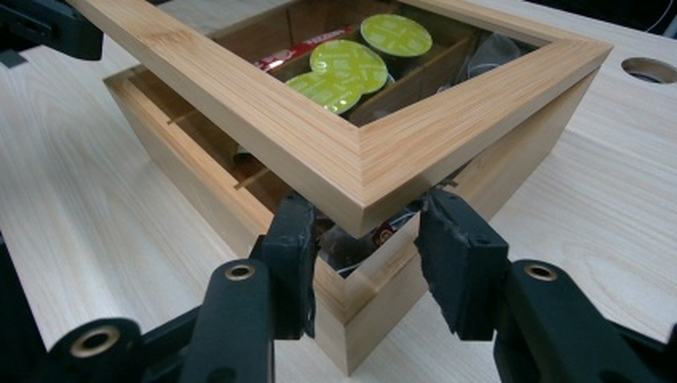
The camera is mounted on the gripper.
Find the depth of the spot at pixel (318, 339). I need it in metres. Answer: That's 0.172 metres.
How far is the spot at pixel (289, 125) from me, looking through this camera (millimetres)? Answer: 96 millimetres, roughly.
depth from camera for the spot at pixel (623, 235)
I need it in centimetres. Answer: The camera is 22.1 centimetres from the spot at pixel (623, 235).
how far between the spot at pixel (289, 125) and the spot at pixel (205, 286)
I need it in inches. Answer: About 6.0 inches, straight-line.
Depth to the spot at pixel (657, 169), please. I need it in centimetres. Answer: I'd estimate 25.6 centimetres.
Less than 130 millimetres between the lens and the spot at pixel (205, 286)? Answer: No.
